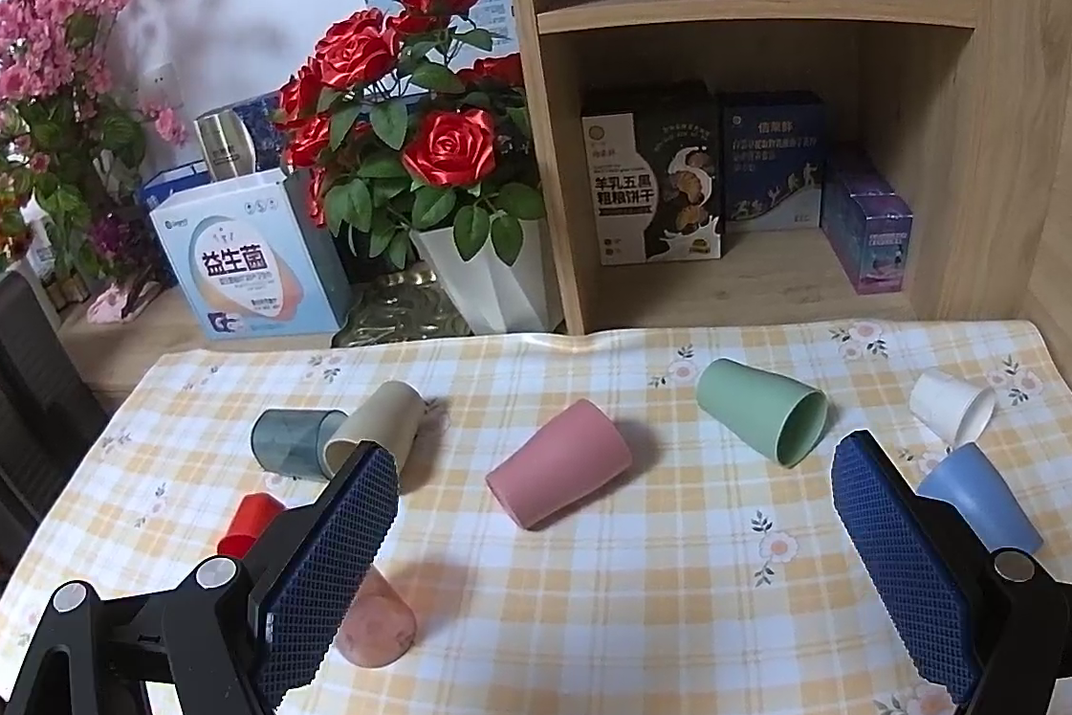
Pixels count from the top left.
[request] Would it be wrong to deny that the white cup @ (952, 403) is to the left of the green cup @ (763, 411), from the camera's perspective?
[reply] no
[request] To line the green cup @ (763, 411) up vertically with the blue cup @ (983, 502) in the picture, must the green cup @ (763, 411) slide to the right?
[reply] yes
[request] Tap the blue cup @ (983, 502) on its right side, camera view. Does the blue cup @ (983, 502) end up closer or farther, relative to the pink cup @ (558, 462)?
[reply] closer
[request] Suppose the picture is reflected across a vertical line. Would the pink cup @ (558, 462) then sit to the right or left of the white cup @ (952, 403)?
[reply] right
